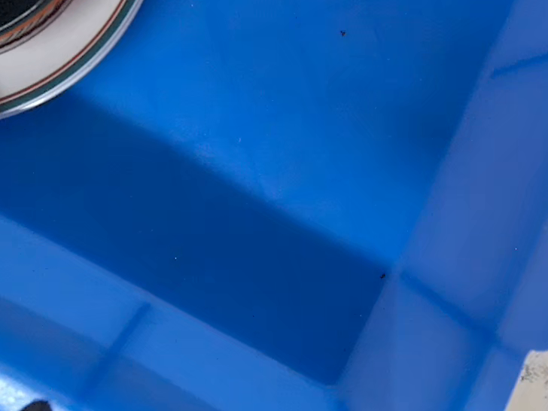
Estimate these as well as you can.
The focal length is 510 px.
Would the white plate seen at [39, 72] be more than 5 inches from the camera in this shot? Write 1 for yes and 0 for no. 1
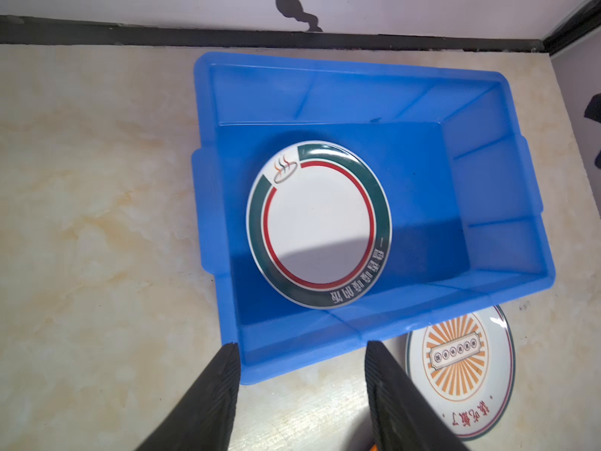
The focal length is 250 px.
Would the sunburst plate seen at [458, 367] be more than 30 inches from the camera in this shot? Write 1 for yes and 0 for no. 0
